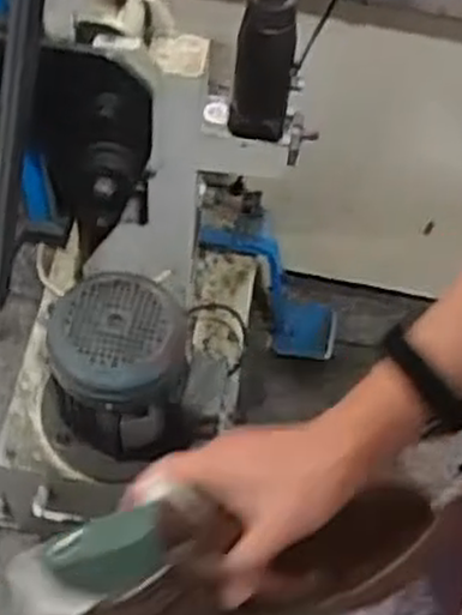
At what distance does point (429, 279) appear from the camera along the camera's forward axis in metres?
1.583

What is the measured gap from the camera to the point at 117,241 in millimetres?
1133

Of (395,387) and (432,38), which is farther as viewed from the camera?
(432,38)

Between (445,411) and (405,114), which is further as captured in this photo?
(405,114)

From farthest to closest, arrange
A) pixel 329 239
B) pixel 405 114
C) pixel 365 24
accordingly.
1. pixel 329 239
2. pixel 405 114
3. pixel 365 24

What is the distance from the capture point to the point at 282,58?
0.895 metres

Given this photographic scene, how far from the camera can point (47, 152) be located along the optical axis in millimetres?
973

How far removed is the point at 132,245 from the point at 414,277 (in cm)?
62.6

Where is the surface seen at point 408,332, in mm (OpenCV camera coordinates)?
(102, 14, 534)

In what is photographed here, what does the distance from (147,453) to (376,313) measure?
578 mm

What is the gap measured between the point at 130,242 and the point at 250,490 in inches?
24.89

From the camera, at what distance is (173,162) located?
99.9 centimetres

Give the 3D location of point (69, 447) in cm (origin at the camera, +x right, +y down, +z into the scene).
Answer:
(-21.1, 18.3, 118.4)

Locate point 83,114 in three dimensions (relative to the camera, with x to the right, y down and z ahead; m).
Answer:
(-0.152, -0.198, 0.933)

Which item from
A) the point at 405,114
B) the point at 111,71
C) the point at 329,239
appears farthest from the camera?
the point at 329,239

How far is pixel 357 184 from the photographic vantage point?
4.441 feet

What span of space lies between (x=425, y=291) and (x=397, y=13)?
2.006ft

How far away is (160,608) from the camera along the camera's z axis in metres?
0.556

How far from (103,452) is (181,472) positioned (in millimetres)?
640

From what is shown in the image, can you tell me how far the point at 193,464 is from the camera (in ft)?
1.844

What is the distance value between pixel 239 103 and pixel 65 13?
19.2 cm

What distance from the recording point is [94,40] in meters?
0.875

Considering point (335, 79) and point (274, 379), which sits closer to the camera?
point (335, 79)
